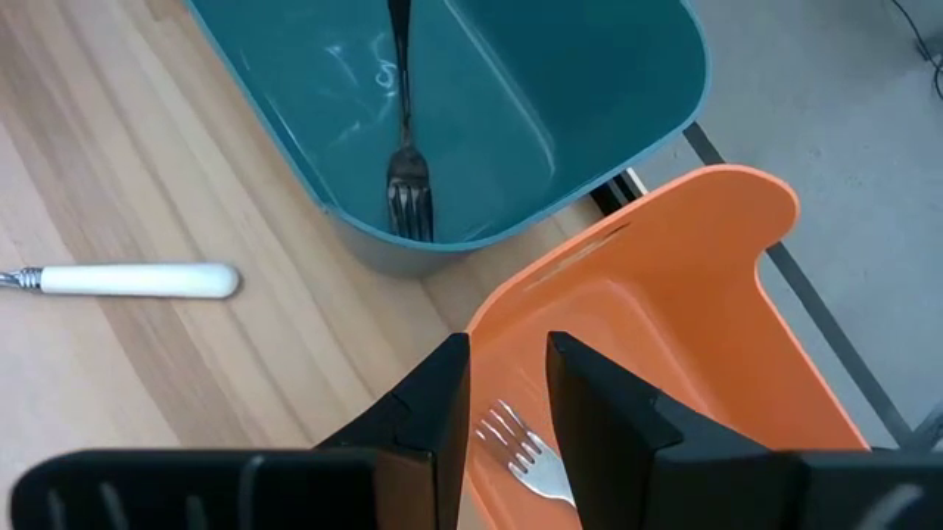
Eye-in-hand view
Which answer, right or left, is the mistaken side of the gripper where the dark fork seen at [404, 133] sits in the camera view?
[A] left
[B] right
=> B
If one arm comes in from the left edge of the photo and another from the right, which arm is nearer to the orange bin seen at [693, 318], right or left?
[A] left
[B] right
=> B
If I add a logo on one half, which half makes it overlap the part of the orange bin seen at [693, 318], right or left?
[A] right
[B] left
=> A
